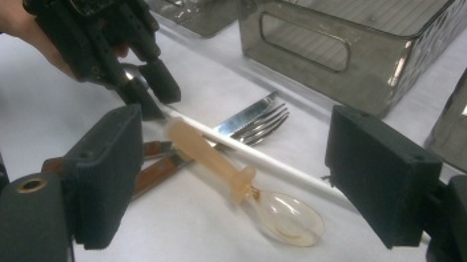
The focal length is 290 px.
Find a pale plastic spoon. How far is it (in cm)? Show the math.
Position in the image: (290, 218)
Endpoints: (167, 135), (318, 240)
Size in the image = sqrt((318 - 167)**2 + (240 - 135)**2) = 184 px
Physical size ~ 12.6 cm
Distance = focal length * physical size / size in the image = 290 * 12.6 / 184 = 19.9 cm
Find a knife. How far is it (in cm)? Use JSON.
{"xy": [164, 168], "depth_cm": 21.2}
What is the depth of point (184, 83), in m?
0.29
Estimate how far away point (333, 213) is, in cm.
18.0
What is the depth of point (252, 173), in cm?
19.0
